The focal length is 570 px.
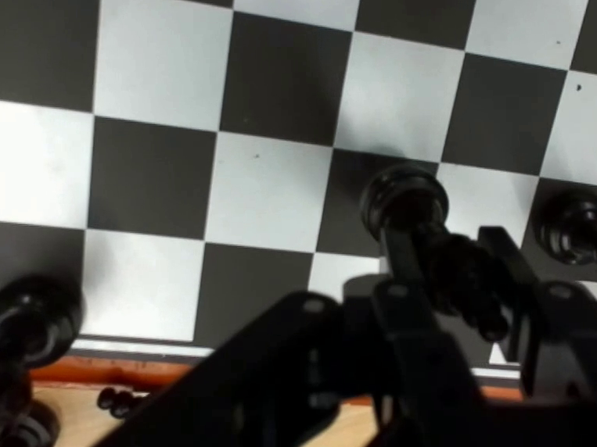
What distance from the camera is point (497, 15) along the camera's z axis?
0.618 feet

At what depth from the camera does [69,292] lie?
212 mm

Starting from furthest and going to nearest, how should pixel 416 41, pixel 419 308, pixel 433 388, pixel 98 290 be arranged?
pixel 98 290 > pixel 416 41 > pixel 419 308 > pixel 433 388

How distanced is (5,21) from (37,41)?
0.010m

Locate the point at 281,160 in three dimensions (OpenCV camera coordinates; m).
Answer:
(-0.006, -0.022, 0.200)

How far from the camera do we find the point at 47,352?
199 mm

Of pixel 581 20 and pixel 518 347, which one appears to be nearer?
pixel 518 347

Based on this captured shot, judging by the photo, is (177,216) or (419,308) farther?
(177,216)

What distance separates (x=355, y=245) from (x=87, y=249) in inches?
3.72

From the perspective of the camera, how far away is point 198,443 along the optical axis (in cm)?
8.6

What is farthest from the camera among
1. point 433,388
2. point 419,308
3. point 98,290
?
point 98,290

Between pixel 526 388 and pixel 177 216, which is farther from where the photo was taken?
pixel 177 216

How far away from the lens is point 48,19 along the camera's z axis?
0.182 metres

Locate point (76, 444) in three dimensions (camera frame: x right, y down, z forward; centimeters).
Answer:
(-9.2, 9.2, 25.2)

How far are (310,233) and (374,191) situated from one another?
1.20 inches

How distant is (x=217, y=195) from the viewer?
0.203 metres

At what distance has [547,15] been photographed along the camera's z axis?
0.621 ft

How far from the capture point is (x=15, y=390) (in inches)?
6.48

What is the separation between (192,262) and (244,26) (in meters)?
0.085

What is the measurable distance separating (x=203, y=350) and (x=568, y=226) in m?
0.144

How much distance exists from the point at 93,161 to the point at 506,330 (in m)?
0.141

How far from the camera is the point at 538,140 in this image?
0.203m

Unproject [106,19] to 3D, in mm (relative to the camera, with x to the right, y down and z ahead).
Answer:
(-60, -64, 183)
